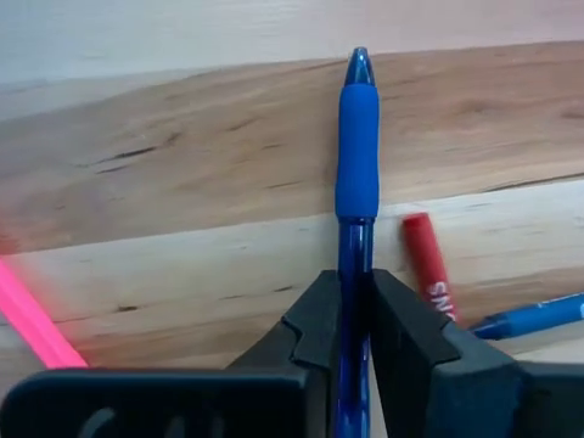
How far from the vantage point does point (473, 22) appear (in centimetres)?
11.4

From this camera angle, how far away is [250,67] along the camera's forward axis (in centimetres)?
11.1

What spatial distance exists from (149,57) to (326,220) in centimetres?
6.6

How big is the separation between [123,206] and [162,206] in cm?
1.0

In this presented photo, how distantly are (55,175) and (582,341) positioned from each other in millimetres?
167

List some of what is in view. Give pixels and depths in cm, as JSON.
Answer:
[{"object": "blue pen", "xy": [357, 158], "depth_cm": 10.5}, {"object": "red crayon", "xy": [428, 274], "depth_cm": 11.3}]

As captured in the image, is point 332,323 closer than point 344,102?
Yes

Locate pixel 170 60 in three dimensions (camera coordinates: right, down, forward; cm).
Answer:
(-3.3, -4.3, 11.0)

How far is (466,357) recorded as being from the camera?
6.0cm

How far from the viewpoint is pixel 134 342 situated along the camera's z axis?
4.44 inches

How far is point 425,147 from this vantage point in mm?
115

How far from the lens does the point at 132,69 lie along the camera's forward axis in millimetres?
110

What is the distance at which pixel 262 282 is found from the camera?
0.114 meters

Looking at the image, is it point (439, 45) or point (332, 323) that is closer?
point (332, 323)

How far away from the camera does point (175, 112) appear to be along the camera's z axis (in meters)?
0.111

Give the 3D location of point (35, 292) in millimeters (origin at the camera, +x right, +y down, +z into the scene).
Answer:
(-69, 20, 111)

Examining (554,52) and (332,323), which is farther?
(554,52)

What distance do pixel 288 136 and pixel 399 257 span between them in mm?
48
